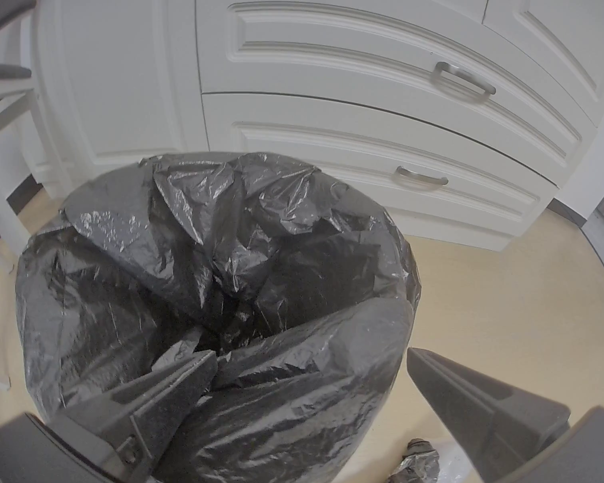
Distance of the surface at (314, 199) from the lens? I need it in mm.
139 millimeters
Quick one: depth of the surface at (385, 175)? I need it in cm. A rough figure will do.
36 centimeters
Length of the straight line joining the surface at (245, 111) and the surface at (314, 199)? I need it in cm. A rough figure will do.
26 centimeters
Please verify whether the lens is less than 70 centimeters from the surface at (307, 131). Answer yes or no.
Yes
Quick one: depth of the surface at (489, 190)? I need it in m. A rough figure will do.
0.34 meters
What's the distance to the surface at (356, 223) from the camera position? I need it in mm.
122 millimeters
